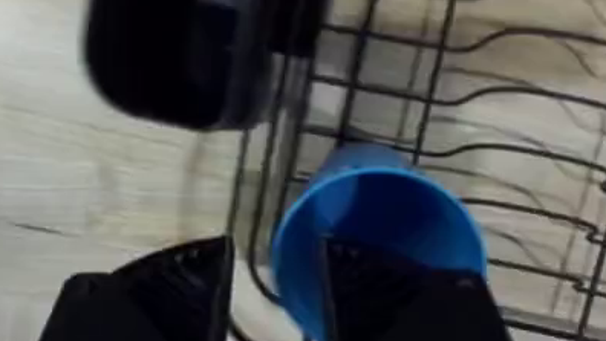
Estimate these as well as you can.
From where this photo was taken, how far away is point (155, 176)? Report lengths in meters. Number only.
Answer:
0.321
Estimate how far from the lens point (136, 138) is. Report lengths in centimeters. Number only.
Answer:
32.0
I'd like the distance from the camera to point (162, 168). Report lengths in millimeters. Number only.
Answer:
321
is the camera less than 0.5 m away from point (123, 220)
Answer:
yes
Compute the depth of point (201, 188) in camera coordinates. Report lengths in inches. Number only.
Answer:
12.7
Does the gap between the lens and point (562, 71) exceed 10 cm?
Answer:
yes
